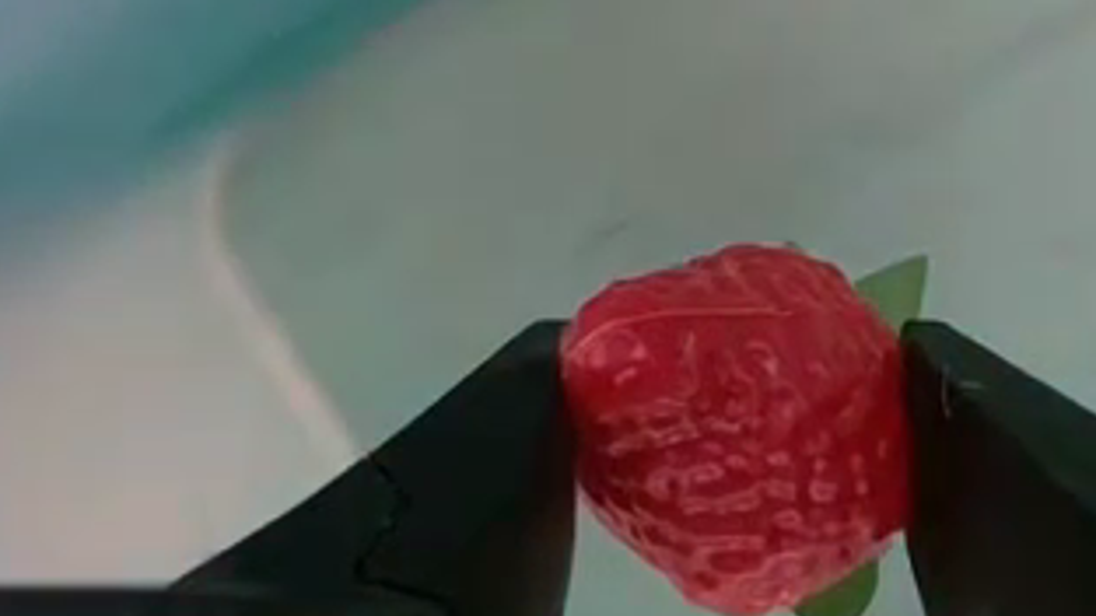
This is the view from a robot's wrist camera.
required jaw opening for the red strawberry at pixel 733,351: 0.028 m
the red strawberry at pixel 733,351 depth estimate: 0.091 m
